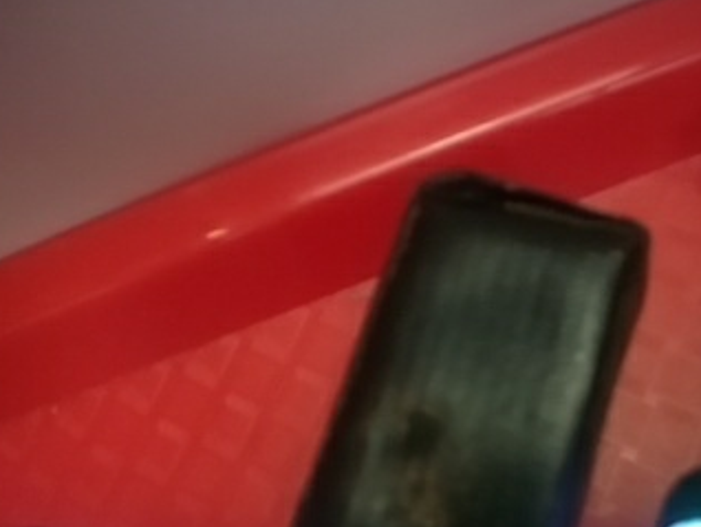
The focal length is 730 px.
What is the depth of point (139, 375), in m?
0.112
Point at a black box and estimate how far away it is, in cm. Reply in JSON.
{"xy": [468, 453], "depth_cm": 6.2}
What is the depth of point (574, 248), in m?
0.065
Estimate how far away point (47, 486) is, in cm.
11.0
